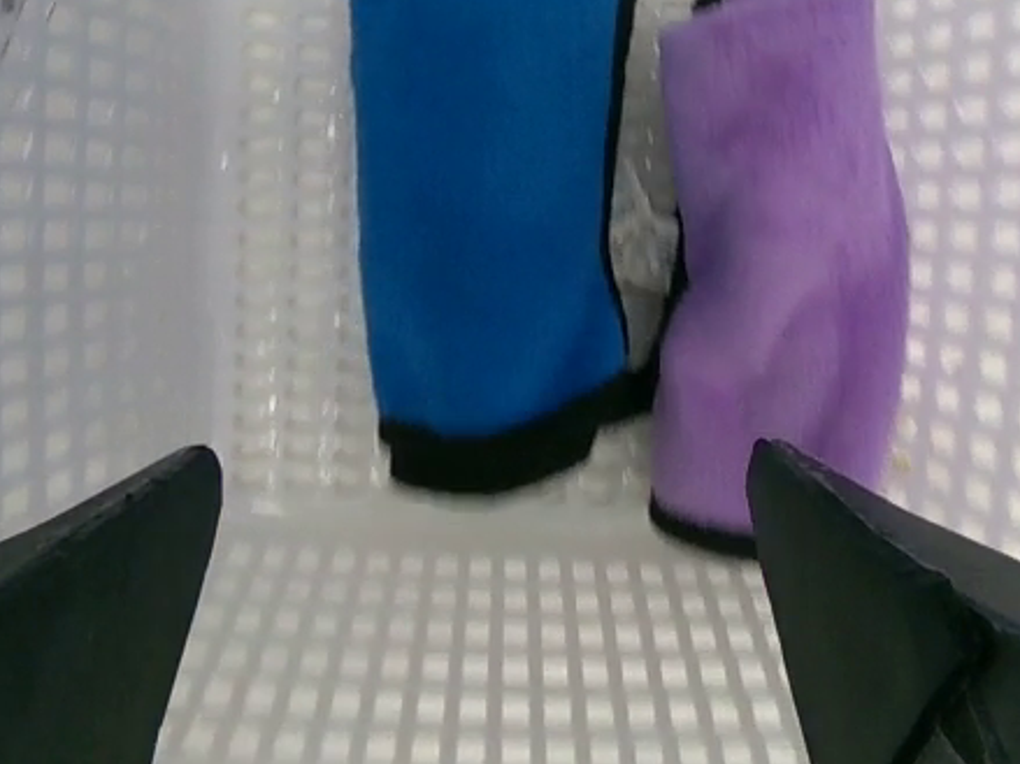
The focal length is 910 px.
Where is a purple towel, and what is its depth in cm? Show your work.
Position in the image: (786, 340)
Endpoints: (685, 261), (906, 266)
Span in the image = √((906 - 685)² + (266 - 261)²) = 221 px
Actual span ≈ 5.4 cm
Distance = focal length · actual span / span in the image = 910 · 5.4 / 221 = 22.2 cm
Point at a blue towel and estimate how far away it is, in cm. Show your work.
Position in the image: (491, 3)
Endpoints: (357, 180), (613, 171)
Span in the image = √((613 - 357)² + (180 - 171)²) = 256 px
Actual span ≈ 6.8 cm
Distance = focal length · actual span / span in the image = 910 · 6.8 / 256 = 24.2 cm
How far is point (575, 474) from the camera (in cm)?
28.4
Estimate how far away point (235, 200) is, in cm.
27.7
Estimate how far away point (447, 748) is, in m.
0.207
